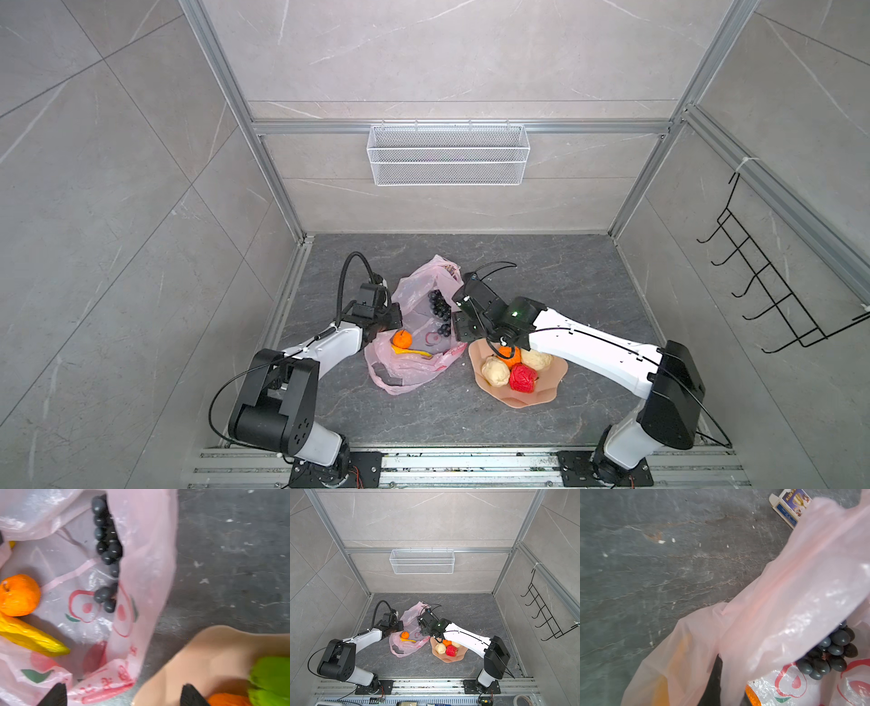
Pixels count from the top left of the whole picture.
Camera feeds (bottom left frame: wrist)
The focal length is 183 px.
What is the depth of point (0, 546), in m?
0.23
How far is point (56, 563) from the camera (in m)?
0.28
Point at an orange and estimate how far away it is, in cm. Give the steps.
Pixel: (17, 594)
Edge pixels: (18, 574), (18, 616)
Apparent span = 616 - 574 = 42 px
True span ≈ 5.3 cm
Depth = focal length · true span / apparent span = 183 · 5.3 / 42 = 23.1 cm
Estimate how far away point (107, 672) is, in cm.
18.0
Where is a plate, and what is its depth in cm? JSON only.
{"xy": [214, 650], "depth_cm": 19.9}
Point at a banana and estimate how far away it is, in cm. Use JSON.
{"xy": [21, 633], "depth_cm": 23.0}
